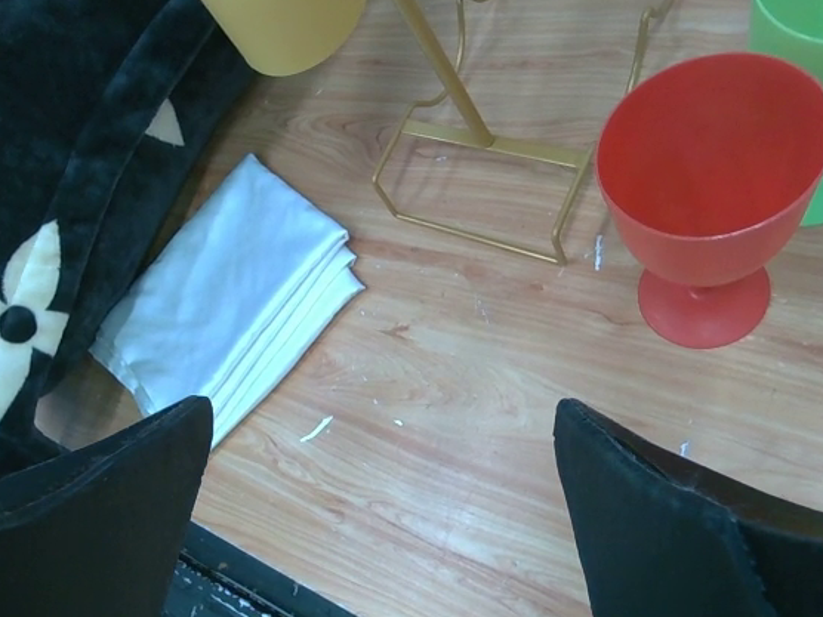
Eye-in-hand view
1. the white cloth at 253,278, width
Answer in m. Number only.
0.234
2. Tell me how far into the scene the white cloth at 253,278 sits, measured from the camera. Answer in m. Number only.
0.505
